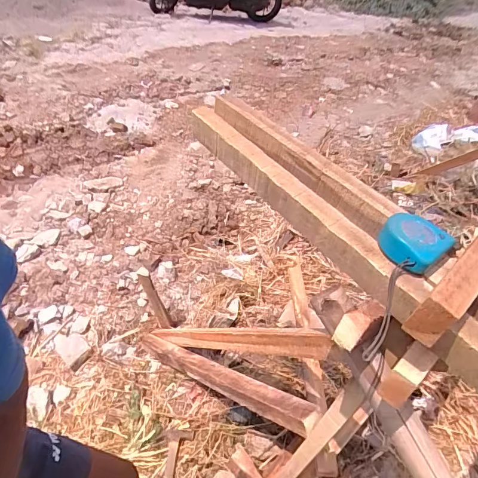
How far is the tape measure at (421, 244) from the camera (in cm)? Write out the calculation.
Opposite edges: (383, 224), (440, 259)
Real size ≈ 8.3 cm
Size in pixels = √((440 − 383)² + (259 − 224)²) = 67 px
Focal length ≈ 370 px
Distance = focal length × real size / size in pixels = 370 × 8.3 / 67 = 45.8 cm
